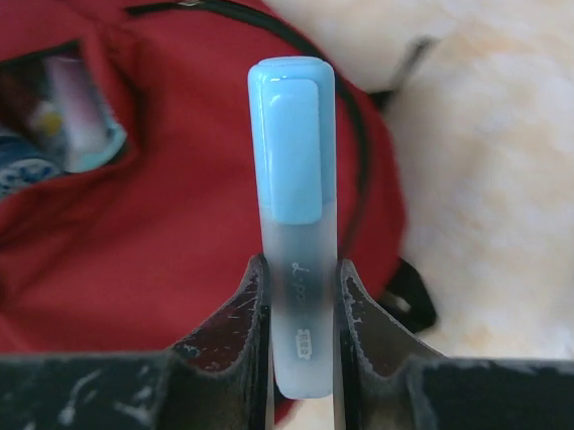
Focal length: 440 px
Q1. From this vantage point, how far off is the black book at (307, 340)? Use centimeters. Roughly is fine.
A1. not in the image

Q2. Locate the bag and estimate the distance from the camera (centimeters).
A2. (145, 205), 29 cm

